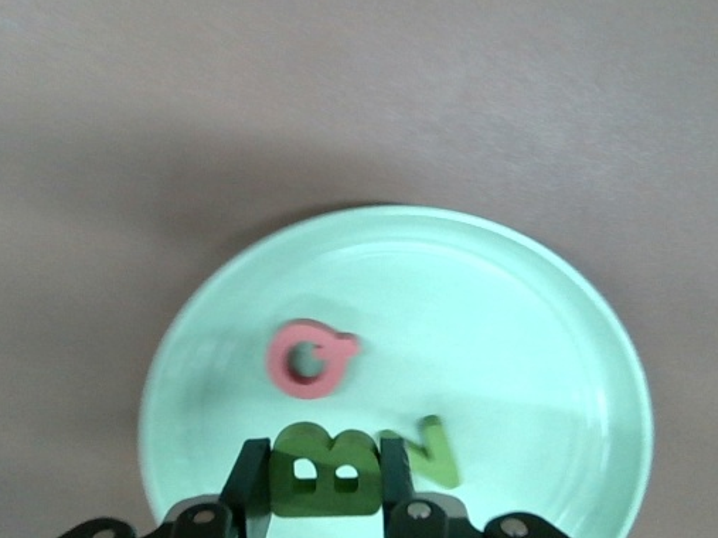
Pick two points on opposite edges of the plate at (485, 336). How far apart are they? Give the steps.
True span ~ 18.2 cm
Edges: (159, 351), (647, 395)
Apparent span = sqrt((647 - 159)**2 + (395 - 351)**2) = 490 px
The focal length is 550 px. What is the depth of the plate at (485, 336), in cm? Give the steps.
Distance from the camera = focal length * true span / apparent span = 550 * 18.2 / 490 = 20.4 cm
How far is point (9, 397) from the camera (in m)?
0.236
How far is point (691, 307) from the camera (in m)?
0.222
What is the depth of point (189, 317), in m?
0.201
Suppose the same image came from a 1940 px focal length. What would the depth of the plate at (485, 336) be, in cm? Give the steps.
Distance from the camera = focal length * true span / apparent span = 1940 * 18.2 / 490 = 72.1 cm
